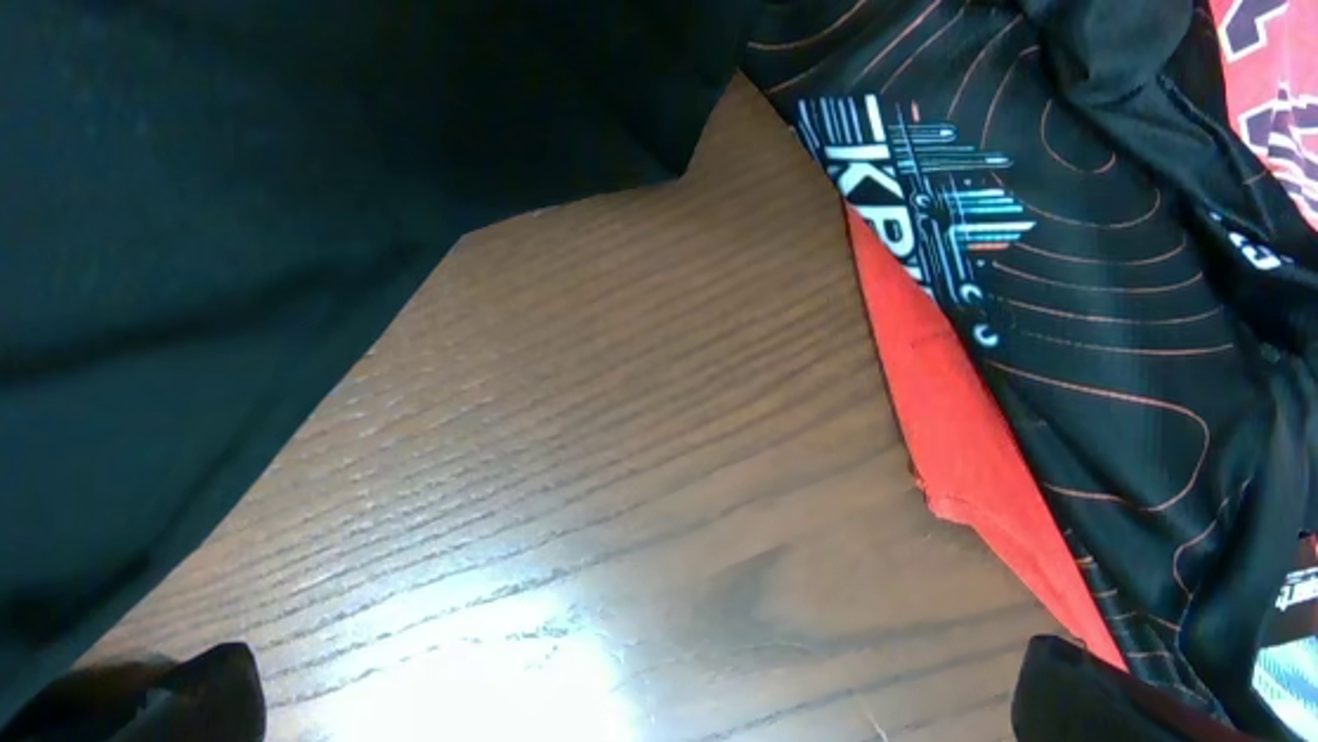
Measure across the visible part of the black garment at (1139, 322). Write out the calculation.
Real size ≈ 9.9 cm
Opposite edges: (1004, 410), (1300, 219)
Size in the image = √((1300 − 1004)² + (410 − 219)²) = 352 px
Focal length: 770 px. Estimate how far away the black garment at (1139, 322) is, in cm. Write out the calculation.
Depth = focal length × real size ÷ size in the image = 770 × 9.9 ÷ 352 = 21.7 cm
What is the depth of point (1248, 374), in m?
0.211
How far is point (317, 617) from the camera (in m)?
0.235
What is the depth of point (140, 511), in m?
0.227
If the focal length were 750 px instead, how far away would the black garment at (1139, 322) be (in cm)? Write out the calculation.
Depth = focal length × real size ÷ size in the image = 750 × 9.9 ÷ 352 = 21.1 cm
